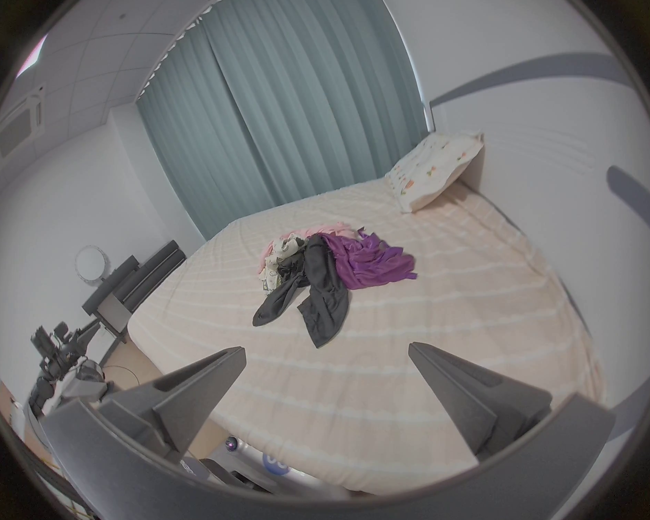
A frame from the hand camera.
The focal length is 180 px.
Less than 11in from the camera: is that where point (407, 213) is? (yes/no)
no
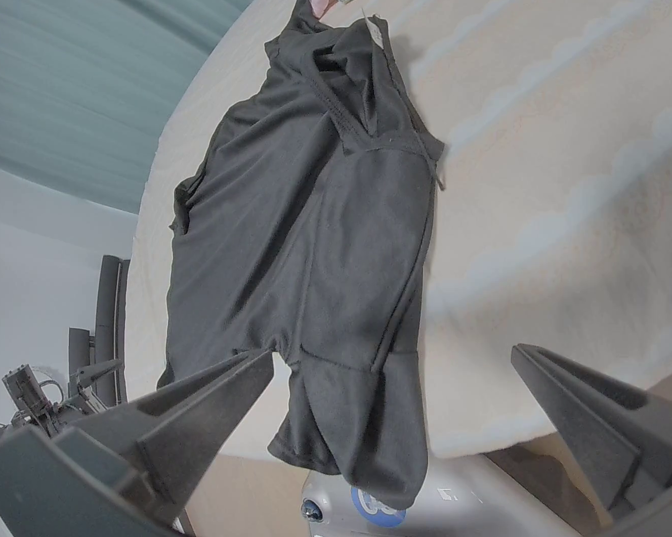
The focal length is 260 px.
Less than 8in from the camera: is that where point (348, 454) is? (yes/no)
yes
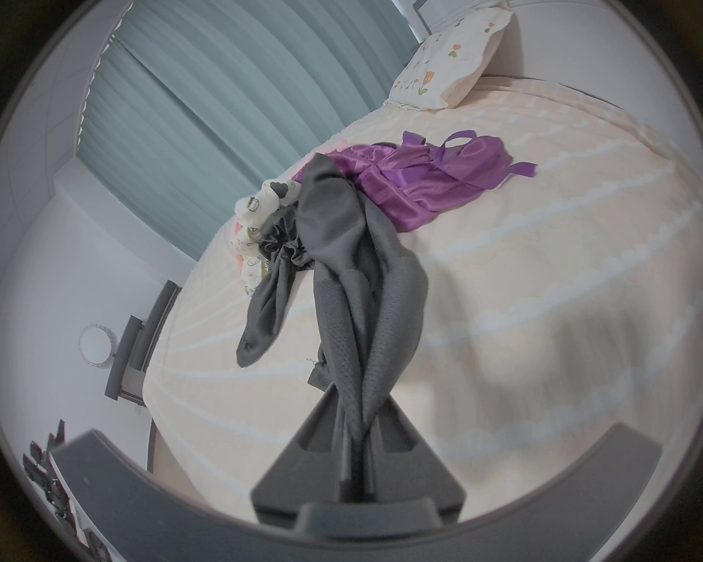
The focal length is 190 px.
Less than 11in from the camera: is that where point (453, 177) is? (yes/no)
yes
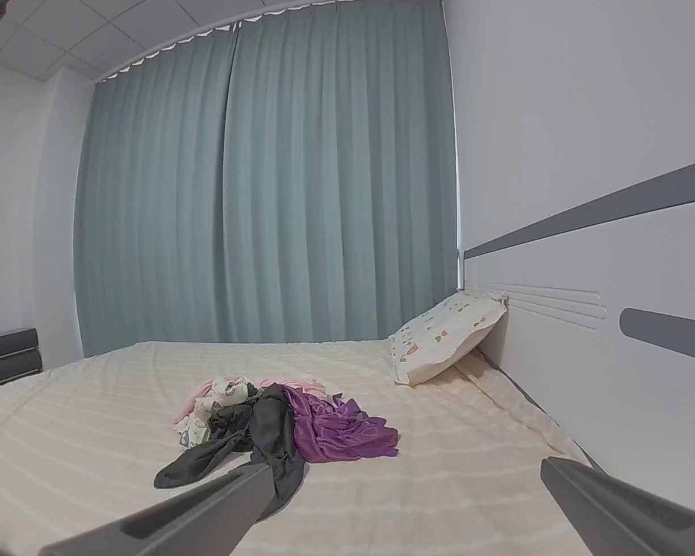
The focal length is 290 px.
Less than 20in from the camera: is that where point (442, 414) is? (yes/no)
no
